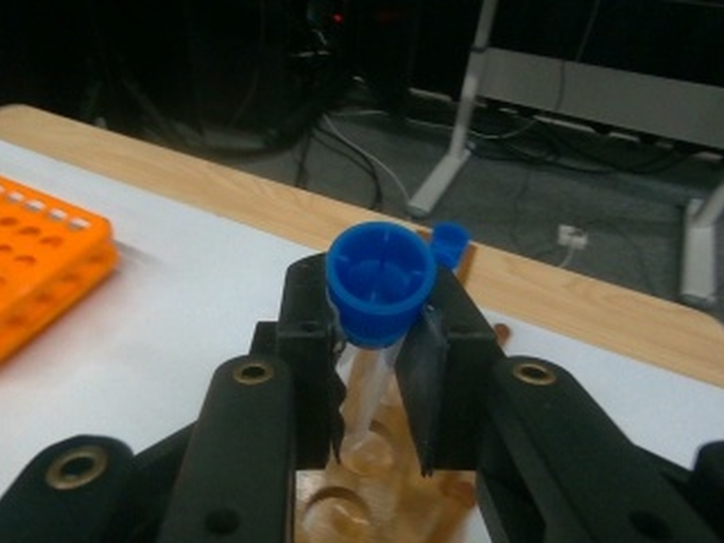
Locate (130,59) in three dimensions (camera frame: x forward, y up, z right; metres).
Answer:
(1.429, 0.645, -0.705)

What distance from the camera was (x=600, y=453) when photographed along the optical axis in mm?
57

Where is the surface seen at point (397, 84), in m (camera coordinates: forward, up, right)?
(1.639, 0.617, 0.112)

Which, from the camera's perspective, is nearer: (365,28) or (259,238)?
(259,238)

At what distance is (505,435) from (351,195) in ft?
5.083

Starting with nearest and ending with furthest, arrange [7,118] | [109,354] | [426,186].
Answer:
[109,354] < [7,118] < [426,186]

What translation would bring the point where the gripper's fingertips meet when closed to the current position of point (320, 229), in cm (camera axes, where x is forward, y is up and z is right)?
(33.3, 4.4, -3.7)

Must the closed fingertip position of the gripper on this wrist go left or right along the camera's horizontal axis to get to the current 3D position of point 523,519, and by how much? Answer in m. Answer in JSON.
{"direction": "right", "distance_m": 0.023}

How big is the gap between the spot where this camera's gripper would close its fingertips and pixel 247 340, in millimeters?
223

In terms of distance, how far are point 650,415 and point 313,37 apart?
1825 millimetres

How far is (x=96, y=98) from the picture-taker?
1.430 meters

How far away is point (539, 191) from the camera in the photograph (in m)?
1.671

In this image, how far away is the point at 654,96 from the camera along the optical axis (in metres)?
1.417

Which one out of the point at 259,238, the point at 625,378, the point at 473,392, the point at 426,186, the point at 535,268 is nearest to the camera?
the point at 473,392

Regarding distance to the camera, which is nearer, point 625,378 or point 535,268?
point 625,378

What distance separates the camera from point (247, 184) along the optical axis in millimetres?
493

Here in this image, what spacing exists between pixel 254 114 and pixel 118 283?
1.353 m

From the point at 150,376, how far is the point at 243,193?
0.236 metres

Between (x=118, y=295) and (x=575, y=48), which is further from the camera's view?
(x=575, y=48)

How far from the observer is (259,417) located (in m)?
0.060

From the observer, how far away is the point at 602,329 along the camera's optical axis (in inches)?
15.07

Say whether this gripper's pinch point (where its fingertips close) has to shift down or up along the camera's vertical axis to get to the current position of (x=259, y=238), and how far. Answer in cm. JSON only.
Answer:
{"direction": "up", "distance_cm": 3.3}

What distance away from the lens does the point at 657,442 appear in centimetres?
29.3

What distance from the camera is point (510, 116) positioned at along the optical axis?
2014 mm

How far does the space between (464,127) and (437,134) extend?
0.297 meters

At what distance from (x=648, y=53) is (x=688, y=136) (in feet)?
1.232

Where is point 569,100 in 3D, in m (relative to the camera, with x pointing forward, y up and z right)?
(1.513, 0.507, 0.608)
